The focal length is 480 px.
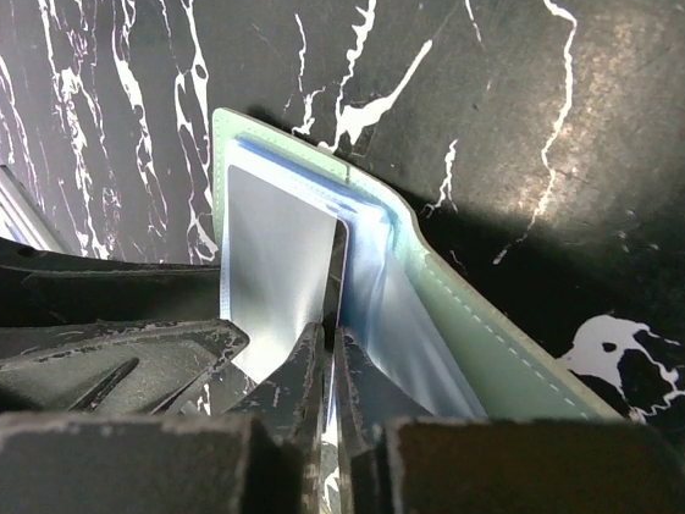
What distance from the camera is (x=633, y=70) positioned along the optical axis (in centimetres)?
8.0

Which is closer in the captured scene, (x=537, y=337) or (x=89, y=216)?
(x=537, y=337)

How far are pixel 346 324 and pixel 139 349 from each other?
0.064m

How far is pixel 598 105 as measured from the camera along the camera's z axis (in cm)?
8.5

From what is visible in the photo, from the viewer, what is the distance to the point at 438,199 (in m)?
0.116

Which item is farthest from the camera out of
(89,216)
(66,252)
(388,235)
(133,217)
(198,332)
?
(66,252)

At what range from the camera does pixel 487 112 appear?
10.0 centimetres

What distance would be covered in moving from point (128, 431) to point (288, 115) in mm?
124

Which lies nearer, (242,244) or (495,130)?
(495,130)

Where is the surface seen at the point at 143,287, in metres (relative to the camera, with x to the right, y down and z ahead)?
(-0.076, 0.012, 0.181)

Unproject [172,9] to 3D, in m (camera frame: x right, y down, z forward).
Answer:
(-0.061, -0.089, 0.173)

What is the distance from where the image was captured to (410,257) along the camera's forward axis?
0.123 metres

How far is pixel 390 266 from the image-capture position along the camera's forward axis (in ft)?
0.428

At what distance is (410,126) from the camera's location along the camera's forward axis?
115 mm

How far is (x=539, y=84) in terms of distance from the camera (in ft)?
0.300

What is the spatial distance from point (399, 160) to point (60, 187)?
1.053 ft

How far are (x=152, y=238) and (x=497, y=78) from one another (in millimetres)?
205

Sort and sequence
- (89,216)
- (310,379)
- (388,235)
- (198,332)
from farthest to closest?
(89,216)
(198,332)
(388,235)
(310,379)

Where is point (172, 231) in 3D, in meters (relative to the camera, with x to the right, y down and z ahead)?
(-0.082, -0.012, 0.231)

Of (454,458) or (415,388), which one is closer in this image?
(454,458)

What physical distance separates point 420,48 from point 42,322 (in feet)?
0.554

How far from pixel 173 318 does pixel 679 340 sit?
16.7cm

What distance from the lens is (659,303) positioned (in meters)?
0.088
